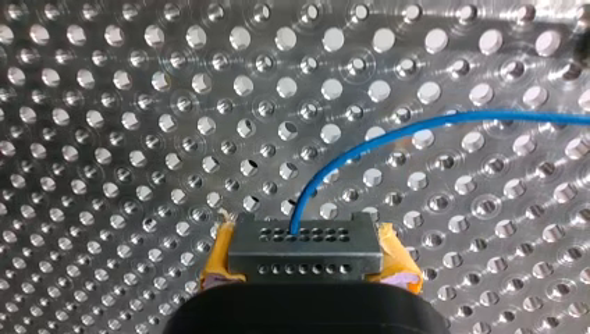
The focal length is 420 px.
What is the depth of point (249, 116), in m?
0.19
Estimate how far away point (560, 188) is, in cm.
17.8
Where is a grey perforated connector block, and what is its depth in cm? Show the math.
Position in the image: (333, 253)
Edges: (230, 249), (378, 247)
Span in the image = √((378 - 230)² + (249 - 247)²) = 148 px
True span ≈ 4.1 cm
Distance from the camera = focal length · true span / span in the image = 420 · 4.1 / 148 = 11.6 cm
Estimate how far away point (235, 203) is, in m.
0.22
